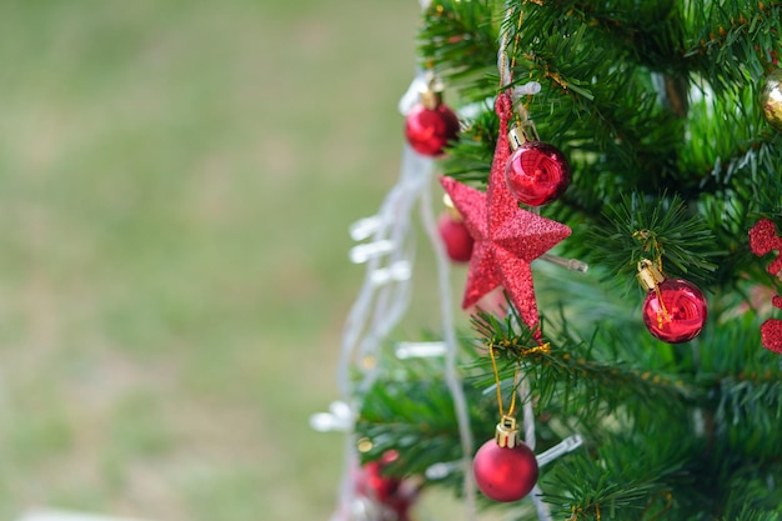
Q: The hanging ornament loop at column 500, row 386 — how long is it?
A: 8.2 cm B: 4.1 cm
A: B
Q: length the red star ornament at column 502, row 233 please
A: 12.2 cm B: 7.8 cm C: 19.0 cm
A: A
Q: Grasp planning: width of the red christmas ball at column 537, row 173?
A: 3.0 cm B: 1.1 cm C: 1.8 cm
A: A
